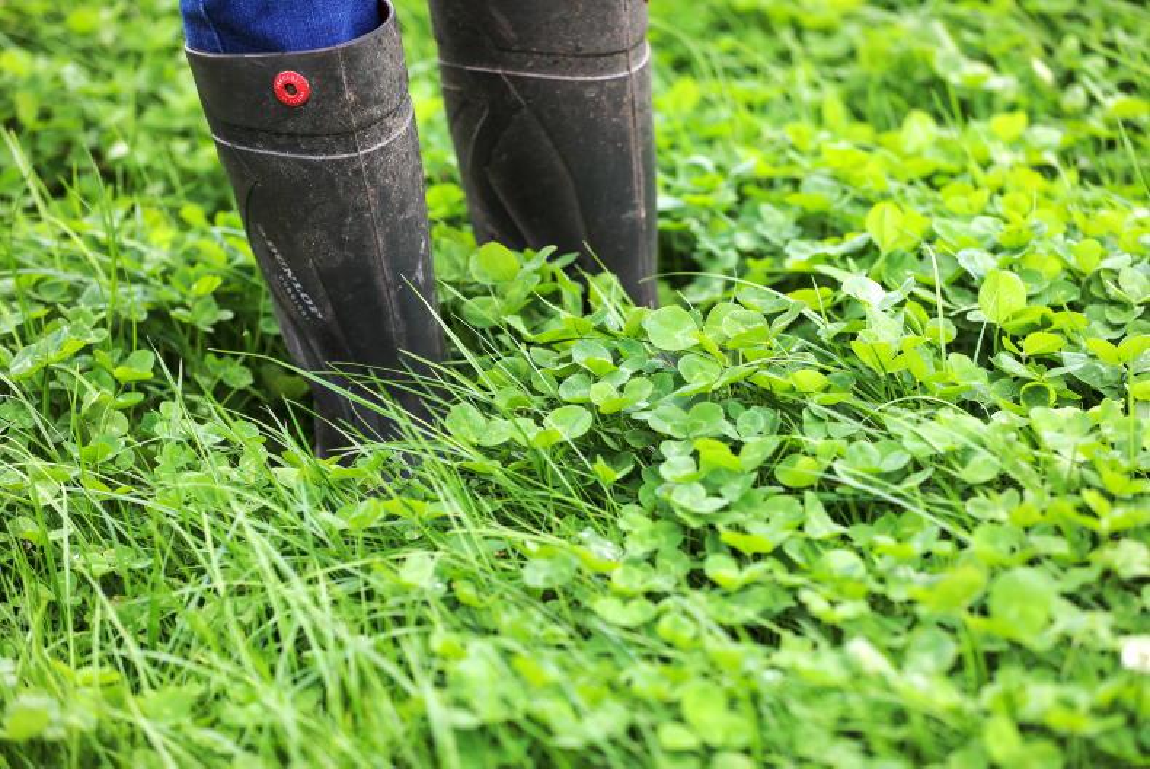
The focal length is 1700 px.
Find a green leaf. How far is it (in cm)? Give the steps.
Pixel: (1022, 603)
Edges: (1019, 640), (1025, 567)
Apparent span = √((1025 - 1019)² + (640 - 567)²) = 73 px
Real span ≈ 4.2 cm
Distance from the camera = focal length · real span / apparent span = 1700 · 4.2 / 73 = 97.8 cm
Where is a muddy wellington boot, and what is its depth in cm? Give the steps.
Pixel: (332, 213)
Edges: (297, 56), (385, 436)
Apparent span = √((385 - 297)² + (436 - 56)²) = 390 px
Real span ≈ 27.4 cm
Distance from the camera = focal length · real span / apparent span = 1700 · 27.4 / 390 = 119.4 cm
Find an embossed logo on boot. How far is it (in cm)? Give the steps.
Pixel: (291, 283)
Edges: (256, 226), (315, 321)
Apparent span = √((315 - 256)² + (321 - 226)²) = 112 px
Real span ≈ 8.0 cm
Distance from the camera = focal length · real span / apparent span = 1700 · 8.0 / 112 = 121.4 cm
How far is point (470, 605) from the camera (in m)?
1.063
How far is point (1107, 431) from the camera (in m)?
1.098
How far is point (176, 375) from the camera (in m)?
1.350
